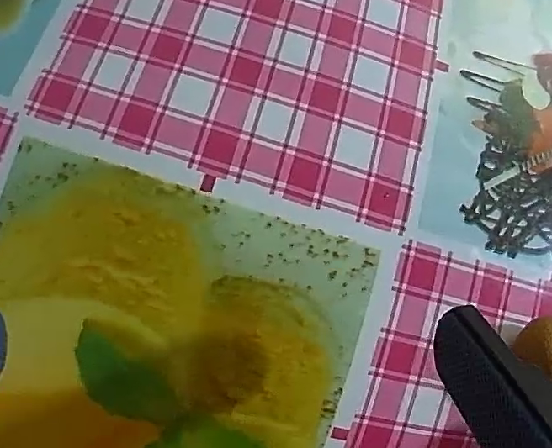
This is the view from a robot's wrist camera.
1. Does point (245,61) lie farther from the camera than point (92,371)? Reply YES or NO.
YES
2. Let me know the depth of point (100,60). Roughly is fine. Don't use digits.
six inches
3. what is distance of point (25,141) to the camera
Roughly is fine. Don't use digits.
five inches
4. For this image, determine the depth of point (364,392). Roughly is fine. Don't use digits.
six inches
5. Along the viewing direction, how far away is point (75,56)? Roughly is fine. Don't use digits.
six inches
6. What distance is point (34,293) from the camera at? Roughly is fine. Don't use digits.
five inches
